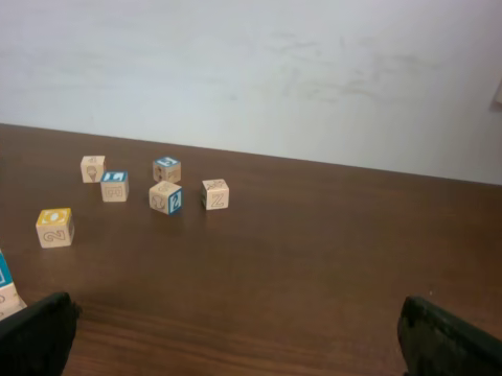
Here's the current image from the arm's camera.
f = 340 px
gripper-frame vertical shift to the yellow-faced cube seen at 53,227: 12cm down
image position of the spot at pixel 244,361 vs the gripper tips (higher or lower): lower
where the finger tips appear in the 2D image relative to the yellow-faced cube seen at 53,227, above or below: below
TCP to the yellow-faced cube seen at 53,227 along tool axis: 23cm
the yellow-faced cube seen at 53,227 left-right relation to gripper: left
